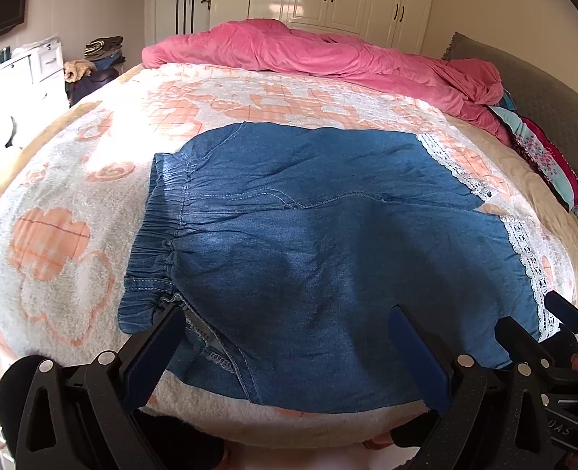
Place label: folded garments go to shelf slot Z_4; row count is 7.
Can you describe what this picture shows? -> A blue denim garment with white lace trim lies on a bed with a floral cover, with a bunched pink cloth behind it and black gripper parts at the bottom of the view.
How far off is the surface at (334, 425) from whoever took this picture (millimeters)? -> 133
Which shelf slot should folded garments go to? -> Folded garments should go to shelf slot Z_4.
Which sits in front relative to the camera, the surface at (127, 163) or the surface at (302, 385)? -> surface at (302, 385)
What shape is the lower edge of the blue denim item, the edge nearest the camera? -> Curved and rounded
When you look at this photo, can you tell me which of the two, the spot at (152, 241) or the surface at (270, 348), is positioned farther away from the camera that took it? -> spot at (152, 241)
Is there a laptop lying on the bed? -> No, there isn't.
